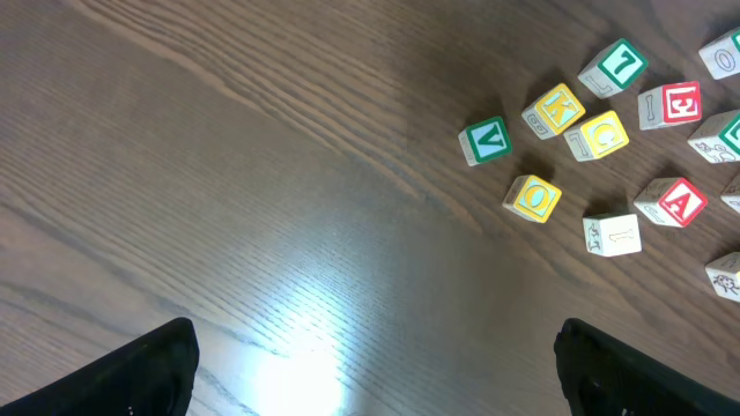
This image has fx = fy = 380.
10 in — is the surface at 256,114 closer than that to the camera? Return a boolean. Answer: False
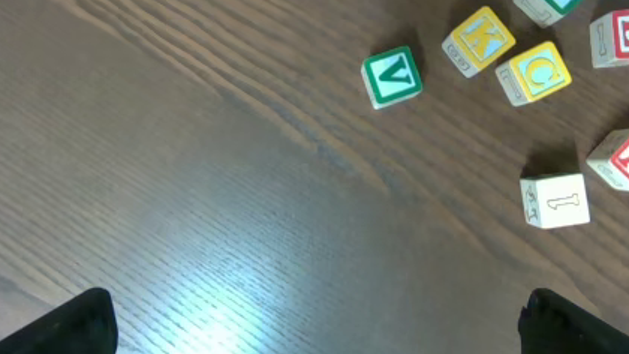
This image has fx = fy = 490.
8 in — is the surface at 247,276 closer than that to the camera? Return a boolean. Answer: False
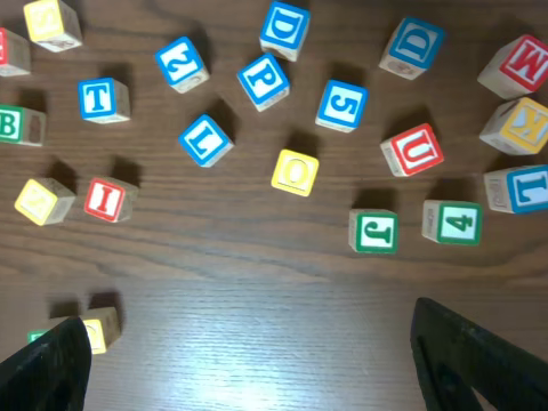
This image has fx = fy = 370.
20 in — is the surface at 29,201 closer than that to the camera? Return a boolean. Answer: True
